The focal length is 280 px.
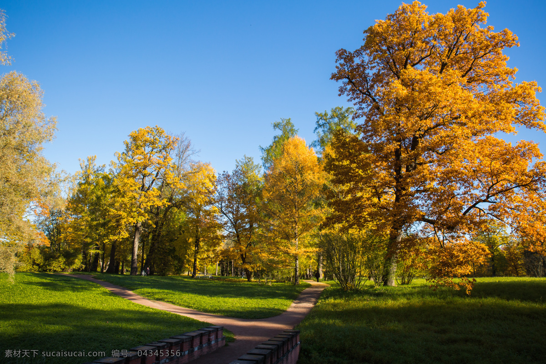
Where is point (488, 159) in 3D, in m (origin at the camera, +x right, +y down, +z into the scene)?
(6.74, -0.72, 8.68)

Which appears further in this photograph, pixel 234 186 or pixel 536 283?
pixel 234 186

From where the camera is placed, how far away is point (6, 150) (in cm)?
1132

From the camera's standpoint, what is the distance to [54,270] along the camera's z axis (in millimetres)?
24625

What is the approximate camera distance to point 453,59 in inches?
456

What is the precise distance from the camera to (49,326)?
19.4ft

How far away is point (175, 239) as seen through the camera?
31.2 metres

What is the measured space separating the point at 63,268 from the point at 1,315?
2248 cm

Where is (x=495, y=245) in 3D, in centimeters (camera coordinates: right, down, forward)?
(1033, 297, 1291)

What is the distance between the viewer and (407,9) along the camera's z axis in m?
11.4

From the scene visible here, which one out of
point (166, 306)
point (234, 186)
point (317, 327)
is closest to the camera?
point (317, 327)

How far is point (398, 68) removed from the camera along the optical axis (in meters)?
12.5

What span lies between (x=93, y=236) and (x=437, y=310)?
96.7ft

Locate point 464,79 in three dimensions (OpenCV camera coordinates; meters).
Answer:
(6.76, -3.62, 9.81)

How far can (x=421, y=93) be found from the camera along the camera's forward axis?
925 centimetres

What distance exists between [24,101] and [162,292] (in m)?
10.6

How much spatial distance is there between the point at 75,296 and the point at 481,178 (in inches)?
566

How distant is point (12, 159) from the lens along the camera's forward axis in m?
11.5

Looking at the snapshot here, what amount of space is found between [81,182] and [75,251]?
30.9 ft

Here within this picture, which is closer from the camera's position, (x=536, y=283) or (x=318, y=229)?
(x=536, y=283)

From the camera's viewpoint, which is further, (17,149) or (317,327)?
(17,149)

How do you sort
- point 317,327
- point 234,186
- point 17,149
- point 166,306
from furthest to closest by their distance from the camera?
point 234,186, point 17,149, point 166,306, point 317,327

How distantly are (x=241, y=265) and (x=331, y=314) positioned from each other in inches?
587
